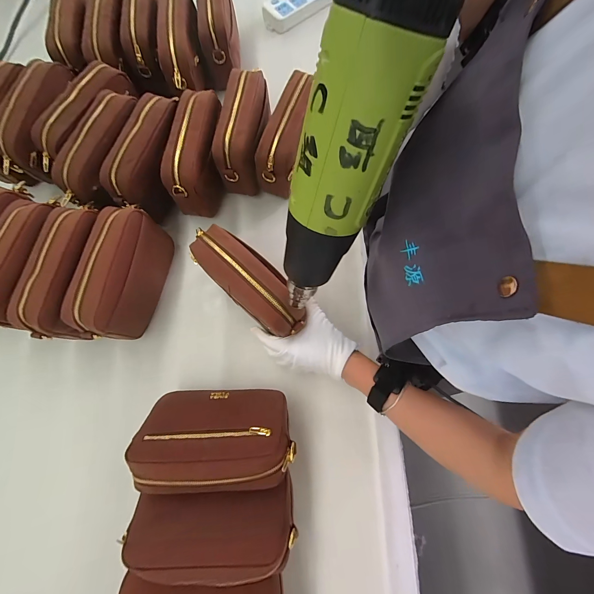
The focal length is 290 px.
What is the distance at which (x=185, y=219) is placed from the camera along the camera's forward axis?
53.5cm

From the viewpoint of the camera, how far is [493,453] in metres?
0.295

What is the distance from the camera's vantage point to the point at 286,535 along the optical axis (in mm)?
340

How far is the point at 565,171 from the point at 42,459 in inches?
34.05

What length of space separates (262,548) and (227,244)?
1.203ft

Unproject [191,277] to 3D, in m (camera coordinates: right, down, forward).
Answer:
(-0.185, -0.035, 0.516)

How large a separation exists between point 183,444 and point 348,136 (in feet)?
1.199

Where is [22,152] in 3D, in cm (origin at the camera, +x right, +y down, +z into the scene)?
(-44.9, -23.6, 47.9)

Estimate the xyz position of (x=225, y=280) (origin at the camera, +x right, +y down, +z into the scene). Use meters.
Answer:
(-0.098, -0.023, 0.400)

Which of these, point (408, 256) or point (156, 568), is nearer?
point (408, 256)

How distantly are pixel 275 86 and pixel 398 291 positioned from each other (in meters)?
0.766

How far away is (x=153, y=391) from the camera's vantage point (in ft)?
1.581

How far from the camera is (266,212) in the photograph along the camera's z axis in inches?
22.19

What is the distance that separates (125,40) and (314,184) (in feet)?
1.839

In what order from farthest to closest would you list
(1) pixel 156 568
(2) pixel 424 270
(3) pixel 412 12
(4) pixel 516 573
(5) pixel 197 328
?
1. (4) pixel 516 573
2. (5) pixel 197 328
3. (1) pixel 156 568
4. (2) pixel 424 270
5. (3) pixel 412 12

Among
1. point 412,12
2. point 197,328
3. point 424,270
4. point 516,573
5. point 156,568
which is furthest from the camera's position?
point 516,573

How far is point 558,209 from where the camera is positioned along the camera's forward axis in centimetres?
15.7

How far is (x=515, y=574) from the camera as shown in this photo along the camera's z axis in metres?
1.748

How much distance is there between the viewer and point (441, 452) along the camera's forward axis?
324 mm

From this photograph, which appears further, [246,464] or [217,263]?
[217,263]

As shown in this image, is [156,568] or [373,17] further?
[156,568]

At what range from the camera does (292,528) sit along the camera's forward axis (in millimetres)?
351

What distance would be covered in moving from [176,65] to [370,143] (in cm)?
51.2
